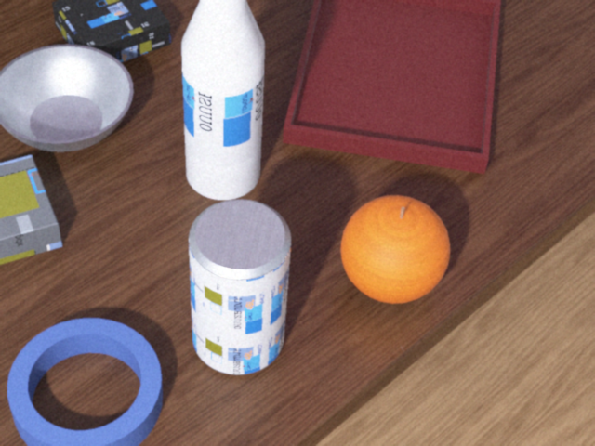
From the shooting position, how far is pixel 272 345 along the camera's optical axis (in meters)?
0.796

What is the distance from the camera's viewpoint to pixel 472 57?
3.381ft

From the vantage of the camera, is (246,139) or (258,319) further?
(246,139)

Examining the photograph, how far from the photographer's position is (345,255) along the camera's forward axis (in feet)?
2.720

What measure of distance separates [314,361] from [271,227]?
0.129 meters

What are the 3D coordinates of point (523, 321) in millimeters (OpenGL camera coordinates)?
(324, -142, -1633)

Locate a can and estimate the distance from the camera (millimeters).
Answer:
[239, 285], 723 millimeters

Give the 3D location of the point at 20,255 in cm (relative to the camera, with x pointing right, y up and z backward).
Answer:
(-20.9, -2.4, -86.2)

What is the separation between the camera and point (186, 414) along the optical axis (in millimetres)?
788

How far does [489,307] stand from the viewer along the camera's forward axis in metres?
1.646

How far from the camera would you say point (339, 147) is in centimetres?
94.9

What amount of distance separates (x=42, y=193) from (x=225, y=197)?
0.143 metres

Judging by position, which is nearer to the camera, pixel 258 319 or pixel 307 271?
pixel 258 319

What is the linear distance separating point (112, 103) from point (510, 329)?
846 millimetres

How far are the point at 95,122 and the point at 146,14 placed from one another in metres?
0.118

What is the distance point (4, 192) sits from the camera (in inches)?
34.17

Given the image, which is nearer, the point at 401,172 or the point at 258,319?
the point at 258,319

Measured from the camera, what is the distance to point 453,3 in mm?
1065

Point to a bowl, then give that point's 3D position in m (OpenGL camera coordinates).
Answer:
[63, 97], at (-0.199, 0.107, -0.971)
